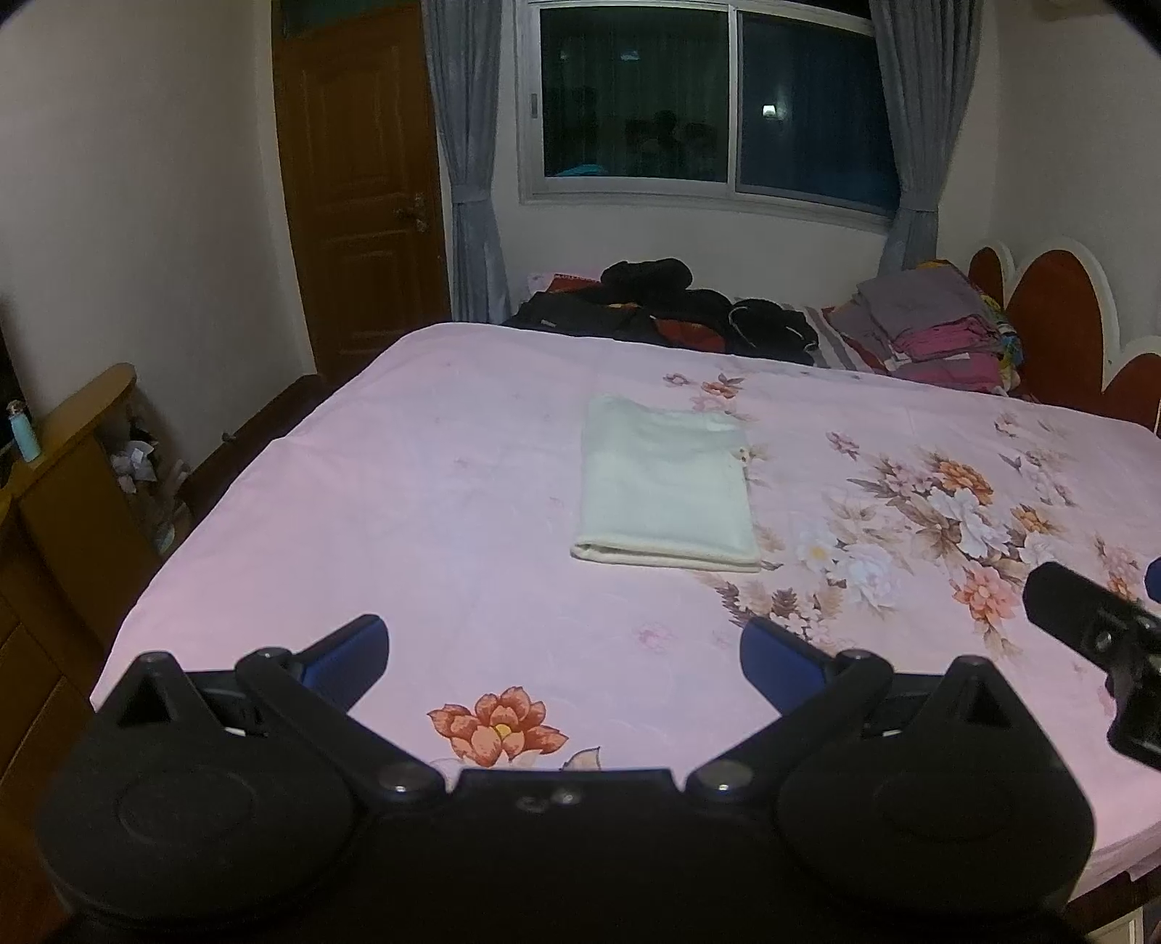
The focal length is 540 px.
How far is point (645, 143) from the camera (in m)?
1.92
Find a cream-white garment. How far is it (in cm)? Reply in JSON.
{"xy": [666, 485], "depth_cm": 62.0}
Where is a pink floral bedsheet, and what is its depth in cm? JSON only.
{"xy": [436, 509], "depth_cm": 57.9}
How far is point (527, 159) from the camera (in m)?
1.98
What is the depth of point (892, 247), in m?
1.85
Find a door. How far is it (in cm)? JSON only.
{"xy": [363, 182], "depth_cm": 208.0}
